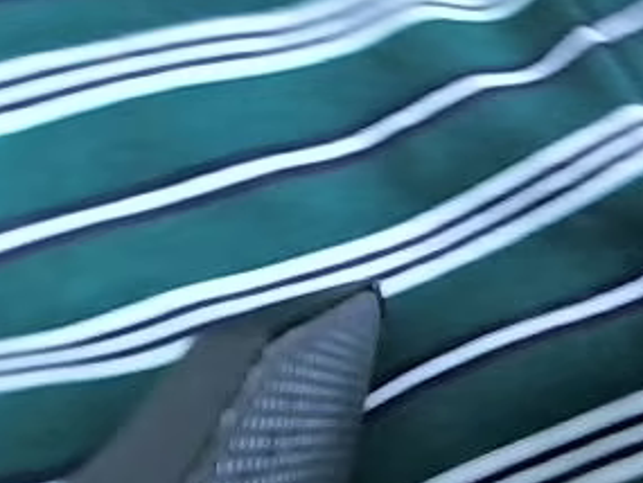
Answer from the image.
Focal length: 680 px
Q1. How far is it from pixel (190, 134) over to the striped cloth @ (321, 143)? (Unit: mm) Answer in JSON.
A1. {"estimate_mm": 21}

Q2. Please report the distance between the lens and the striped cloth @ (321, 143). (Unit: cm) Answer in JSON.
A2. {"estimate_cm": 11.7}

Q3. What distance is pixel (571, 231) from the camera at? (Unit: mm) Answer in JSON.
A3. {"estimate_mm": 101}

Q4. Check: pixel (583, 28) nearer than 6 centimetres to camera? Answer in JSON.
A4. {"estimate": false}

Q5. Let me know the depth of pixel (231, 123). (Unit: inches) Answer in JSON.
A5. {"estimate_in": 4.8}

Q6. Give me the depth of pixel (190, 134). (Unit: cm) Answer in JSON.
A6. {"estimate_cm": 12.1}

